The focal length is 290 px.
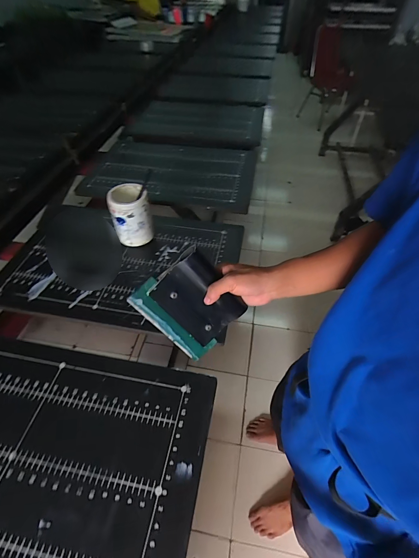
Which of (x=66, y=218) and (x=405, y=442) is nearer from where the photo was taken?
(x=405, y=442)

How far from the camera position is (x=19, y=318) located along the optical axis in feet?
2.248

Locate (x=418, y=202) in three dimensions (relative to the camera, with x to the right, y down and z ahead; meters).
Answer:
(0.194, -0.071, 0.271)

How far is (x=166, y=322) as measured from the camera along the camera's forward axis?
465 millimetres

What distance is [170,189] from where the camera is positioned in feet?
3.329

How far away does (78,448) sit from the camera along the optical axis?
490 millimetres

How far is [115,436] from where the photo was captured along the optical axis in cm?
50.1

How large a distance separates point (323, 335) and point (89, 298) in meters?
0.546

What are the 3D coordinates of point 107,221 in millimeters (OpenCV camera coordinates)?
(-313, -176, 896)

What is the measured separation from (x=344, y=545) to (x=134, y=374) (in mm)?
432

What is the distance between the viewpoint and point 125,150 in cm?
123.4

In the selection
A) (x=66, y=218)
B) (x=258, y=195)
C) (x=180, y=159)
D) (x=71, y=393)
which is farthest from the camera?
(x=258, y=195)

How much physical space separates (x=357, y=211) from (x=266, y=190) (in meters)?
0.905

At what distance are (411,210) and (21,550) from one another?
649 mm

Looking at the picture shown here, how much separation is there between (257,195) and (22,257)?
220.6 cm

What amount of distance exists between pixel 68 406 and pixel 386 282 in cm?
55.1

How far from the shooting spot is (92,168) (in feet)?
3.850

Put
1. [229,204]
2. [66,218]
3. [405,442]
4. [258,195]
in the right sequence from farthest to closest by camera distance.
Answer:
[258,195], [229,204], [66,218], [405,442]

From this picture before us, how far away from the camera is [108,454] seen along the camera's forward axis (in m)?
0.483

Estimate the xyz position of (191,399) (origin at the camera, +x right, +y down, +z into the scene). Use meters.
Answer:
(-0.033, 0.224, 0.544)

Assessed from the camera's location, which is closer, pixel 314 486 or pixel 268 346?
pixel 314 486

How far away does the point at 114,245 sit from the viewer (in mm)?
884

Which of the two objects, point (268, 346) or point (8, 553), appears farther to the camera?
point (268, 346)
